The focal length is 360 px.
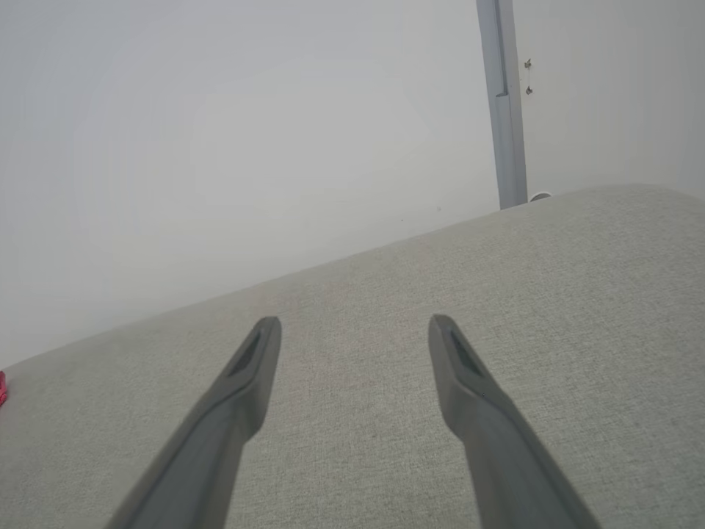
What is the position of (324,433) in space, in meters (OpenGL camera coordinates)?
(-0.020, -0.119, -0.252)

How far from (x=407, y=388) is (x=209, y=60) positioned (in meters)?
0.491

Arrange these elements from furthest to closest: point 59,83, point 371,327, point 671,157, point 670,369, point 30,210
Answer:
1. point 671,157
2. point 30,210
3. point 59,83
4. point 371,327
5. point 670,369

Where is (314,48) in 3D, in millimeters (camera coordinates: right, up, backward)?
(-52, 294, -489)

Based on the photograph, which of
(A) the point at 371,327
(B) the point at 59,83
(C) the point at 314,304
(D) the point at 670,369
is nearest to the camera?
(D) the point at 670,369

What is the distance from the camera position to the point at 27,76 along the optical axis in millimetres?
472

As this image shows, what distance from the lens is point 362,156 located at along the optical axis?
0.566m

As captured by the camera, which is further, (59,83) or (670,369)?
(59,83)

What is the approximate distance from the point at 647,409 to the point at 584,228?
0.204 m

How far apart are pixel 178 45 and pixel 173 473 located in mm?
567

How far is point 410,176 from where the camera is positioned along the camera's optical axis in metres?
0.587

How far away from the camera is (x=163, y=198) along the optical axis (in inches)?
22.74

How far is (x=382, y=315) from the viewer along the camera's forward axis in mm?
336

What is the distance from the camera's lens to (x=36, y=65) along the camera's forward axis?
467mm

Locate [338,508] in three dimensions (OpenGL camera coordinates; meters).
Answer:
(-0.008, -0.143, -0.210)

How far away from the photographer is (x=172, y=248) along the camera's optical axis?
24.58 inches

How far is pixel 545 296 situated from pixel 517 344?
0.186ft

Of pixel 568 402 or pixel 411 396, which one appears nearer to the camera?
pixel 568 402

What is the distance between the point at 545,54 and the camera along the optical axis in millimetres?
558

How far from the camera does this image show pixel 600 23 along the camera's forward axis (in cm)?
53.7

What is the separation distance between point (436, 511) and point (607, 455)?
9.7cm

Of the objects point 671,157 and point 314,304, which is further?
point 671,157

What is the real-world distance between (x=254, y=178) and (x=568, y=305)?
46.7 cm
